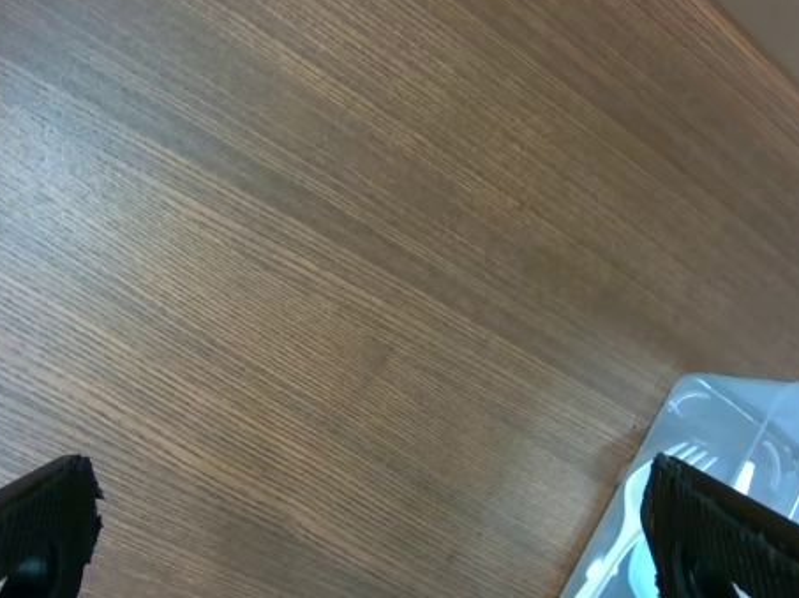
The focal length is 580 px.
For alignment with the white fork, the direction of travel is right.
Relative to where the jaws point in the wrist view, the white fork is 0.208m down.
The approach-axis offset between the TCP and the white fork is 0.144m.
